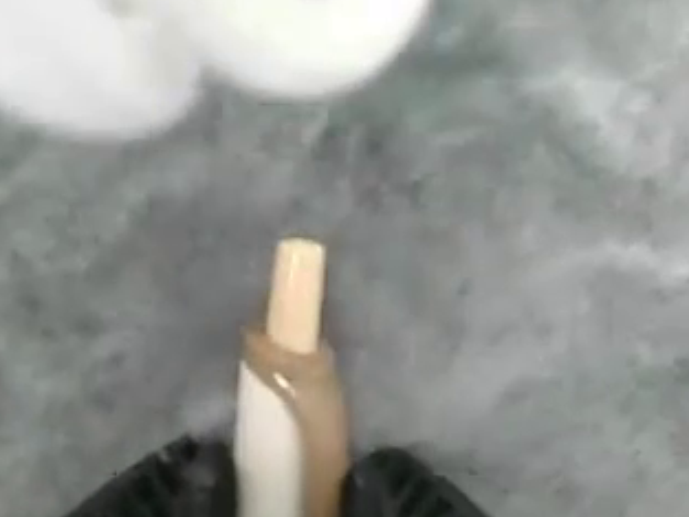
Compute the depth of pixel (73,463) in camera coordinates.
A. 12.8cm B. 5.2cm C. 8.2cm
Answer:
A. 12.8cm
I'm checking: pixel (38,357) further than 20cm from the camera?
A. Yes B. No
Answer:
B. No
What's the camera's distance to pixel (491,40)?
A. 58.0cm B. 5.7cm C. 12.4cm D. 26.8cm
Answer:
C. 12.4cm
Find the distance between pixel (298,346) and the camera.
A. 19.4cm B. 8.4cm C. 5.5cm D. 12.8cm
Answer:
D. 12.8cm
